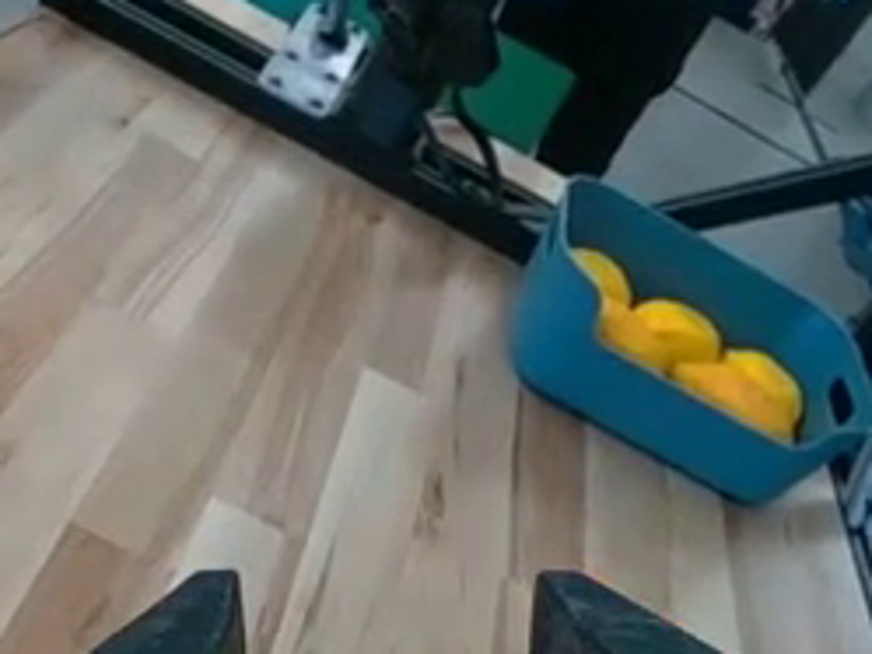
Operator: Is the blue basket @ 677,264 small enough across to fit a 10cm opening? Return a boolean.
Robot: false
